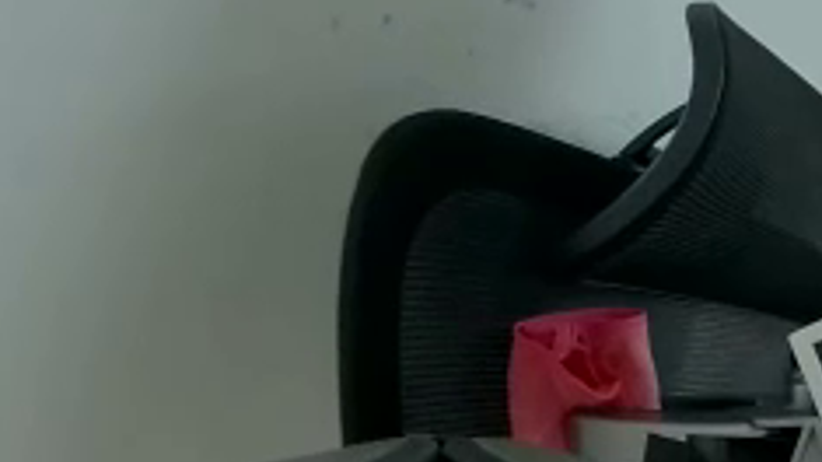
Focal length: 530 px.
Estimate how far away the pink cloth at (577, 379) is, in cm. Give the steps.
Actual size ~ 7.5 cm
Edge pixels: (508, 379), (655, 379)
Size in the image = 655 - 508 = 147 px
Distance from the camera = focal length * actual size / size in the image = 530 * 7.5 / 147 = 27.0 cm
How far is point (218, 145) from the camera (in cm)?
25.3
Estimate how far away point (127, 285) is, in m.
0.24
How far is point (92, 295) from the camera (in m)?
0.23
